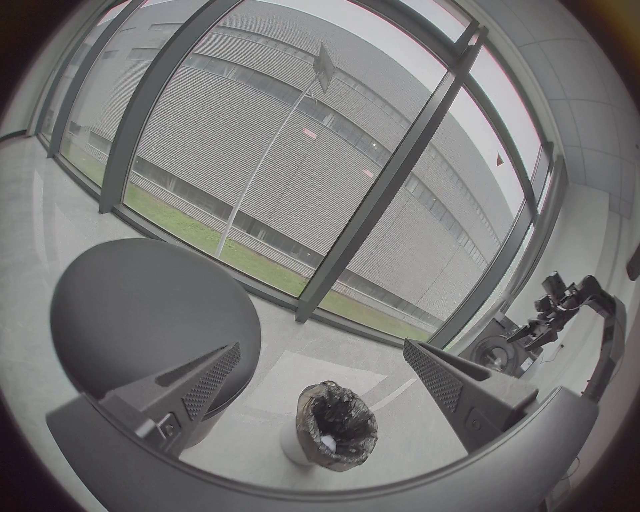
Which of the spot at pixel (426, 403) and the spot at pixel (359, 119) is at the greater distance from the camera?
Answer:
Comparing how far the spot at pixel (426, 403) and the spot at pixel (359, 119) are from the camera, the farther is the spot at pixel (426, 403).
Which of the spot at pixel (420, 267) and the spot at pixel (327, 143) is at the greater distance from the camera?
Answer:
Comparing how far the spot at pixel (420, 267) and the spot at pixel (327, 143) are from the camera, the farther is the spot at pixel (420, 267).
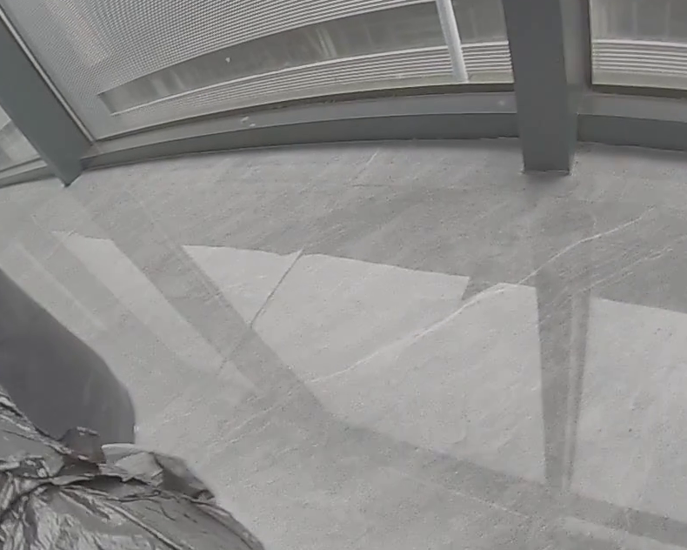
Which of the spot at pixel (510, 478) and the spot at pixel (324, 446) is at the greater distance from the camera?
Answer:
Comparing how far the spot at pixel (510, 478) and the spot at pixel (324, 446) are from the camera, the farther is the spot at pixel (324, 446).
Which of the spot at pixel (229, 158) and the spot at pixel (495, 68) is at the greater distance from the camera?
Answer:
Comparing how far the spot at pixel (229, 158) and the spot at pixel (495, 68) are from the camera, the farther is the spot at pixel (229, 158).
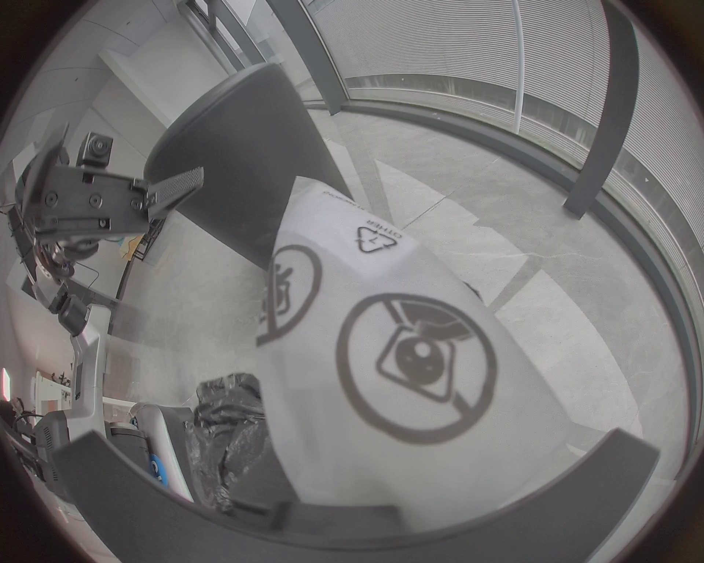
Which of the spot at pixel (489, 260) and the spot at pixel (366, 196) is at the greater distance from the camera?
Answer:
Comparing how far the spot at pixel (489, 260) and the spot at pixel (366, 196) are from the camera, the farther is the spot at pixel (366, 196).
Which of the spot at pixel (394, 183) and the spot at pixel (281, 157) is at the greater distance from the camera?
Answer:
Comparing how far the spot at pixel (394, 183) and the spot at pixel (281, 157) are from the camera, the farther is the spot at pixel (394, 183).
